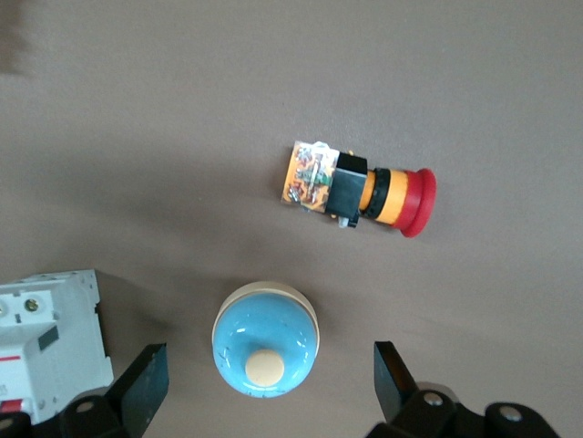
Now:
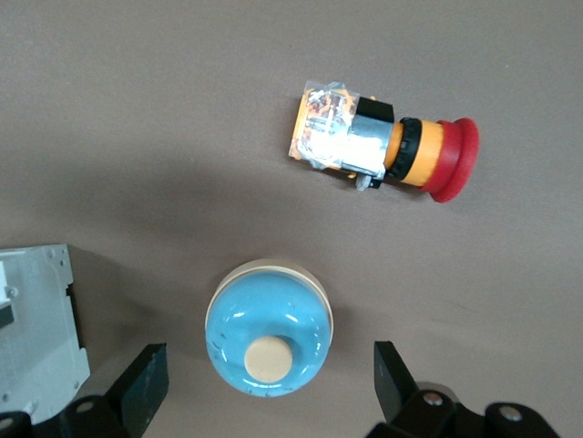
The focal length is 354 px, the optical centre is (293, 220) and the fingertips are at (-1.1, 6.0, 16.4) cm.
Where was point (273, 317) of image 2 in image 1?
[268, 332]
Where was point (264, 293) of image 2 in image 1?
[261, 312]
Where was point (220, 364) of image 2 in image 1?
[225, 371]
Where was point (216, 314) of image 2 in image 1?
[221, 329]
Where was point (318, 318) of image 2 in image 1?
[306, 331]
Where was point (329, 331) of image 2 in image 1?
[315, 342]
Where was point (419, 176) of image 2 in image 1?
[389, 216]
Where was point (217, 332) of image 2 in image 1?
[222, 345]
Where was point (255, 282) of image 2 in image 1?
[253, 303]
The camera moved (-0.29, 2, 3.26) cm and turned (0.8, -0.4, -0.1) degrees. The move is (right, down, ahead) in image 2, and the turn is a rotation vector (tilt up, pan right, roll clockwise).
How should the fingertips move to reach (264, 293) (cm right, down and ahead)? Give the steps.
Match in image 1: (261, 312)
Lens distortion: small
Without the rotation = (261, 312) rotated by (-0.8, 0.4, 0.1) degrees = (263, 317)
Parallax in y = 317 - 293 = 24 px
Pixels from centre = 317 - 220 = 97 px
Depth = (focal length * move down - pixels from centre * move ahead) / parallax = (354 * 2 - 97 * 3.26) / 24 = (708 - 316.22) / 24 = 391.78 / 24 = 16.3 cm
Right of the camera = (x - centre x) * depth / focal length = (264 - 293) * 16.3 / 354 = -1.3 cm
Down from the camera = (y - centre y) * depth / focal length = (293 - 220) * 16.3 / 354 = 3.4 cm
From the fingertips = (right, down, depth) - fingertips = (-1.3, 3.4, 16.3) - (-1.1, 6.0, 16.4) = (-0.2, -2.6, -0.1) cm
Between the fingers? no
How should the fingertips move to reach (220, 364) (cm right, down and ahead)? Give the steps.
Match in image 1: (225, 371)
Lens distortion: small
Without the rotation = (225, 371) rotated by (-0.8, 0.4, 0.1) degrees = (227, 377)
Parallax in y = 377 - 364 = 13 px
Pixels from centre = 377 - 220 = 157 px
Depth = (focal length * move down - pixels from centre * move ahead) / parallax = (354 * 2 - 157 * 3.26) / 13 = (708 - 511.82) / 13 = 196.18 / 13 = 15.1 cm
Right of the camera = (x - centre x) * depth / focal length = (220 - 293) * 15.1 / 354 = -3.1 cm
Down from the camera = (y - centre y) * depth / focal length = (364 - 220) * 15.1 / 354 = 6.1 cm
From the fingertips = (right, down, depth) - fingertips = (-3.1, 6.1, 15.1) - (-1.1, 6.0, 16.4) = (-2.0, 0.1, -1.3) cm
Between the fingers? maybe
